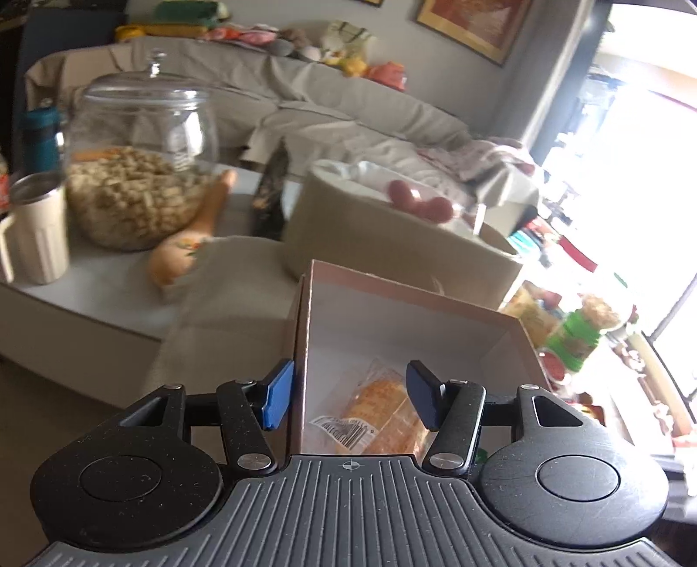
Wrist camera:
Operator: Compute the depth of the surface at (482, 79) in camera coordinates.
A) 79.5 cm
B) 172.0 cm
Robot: B) 172.0 cm
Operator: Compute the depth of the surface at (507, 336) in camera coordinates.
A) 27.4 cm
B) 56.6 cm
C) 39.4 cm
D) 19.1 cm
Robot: A) 27.4 cm
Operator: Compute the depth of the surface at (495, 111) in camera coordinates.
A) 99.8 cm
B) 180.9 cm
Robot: B) 180.9 cm
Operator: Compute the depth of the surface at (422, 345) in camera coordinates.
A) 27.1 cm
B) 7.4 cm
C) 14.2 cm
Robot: A) 27.1 cm
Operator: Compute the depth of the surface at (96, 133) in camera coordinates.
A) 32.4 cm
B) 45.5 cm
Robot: A) 32.4 cm
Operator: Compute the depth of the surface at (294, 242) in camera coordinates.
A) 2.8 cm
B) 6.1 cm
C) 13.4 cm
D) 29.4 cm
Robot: D) 29.4 cm
